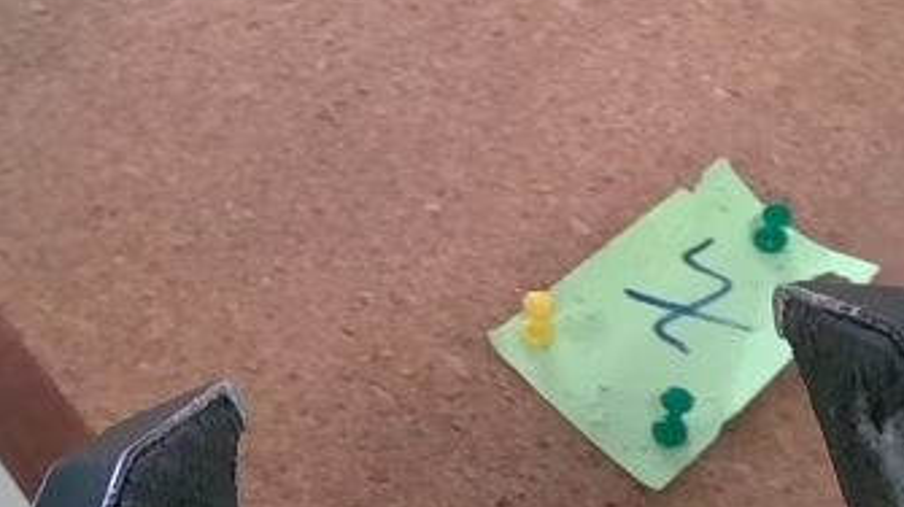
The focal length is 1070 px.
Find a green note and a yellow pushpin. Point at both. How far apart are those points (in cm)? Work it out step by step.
Green note: at (665, 311), depth: about 24.3 cm
Yellow pushpin: at (541, 308), depth: about 23.7 cm
Offset across the image: about 2.9 cm
Depth offset = 24.3 - 23.7 = 0.6 cm
Total distance = sqrt(offset across the image^2 + depth offset^2) = sqrt(2.9^2 + 0.6^2) = 3.0 cm
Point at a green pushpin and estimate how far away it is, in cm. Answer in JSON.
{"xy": [773, 222], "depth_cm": 25.1}
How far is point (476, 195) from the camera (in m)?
0.266
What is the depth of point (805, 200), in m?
0.263
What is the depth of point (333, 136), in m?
0.279
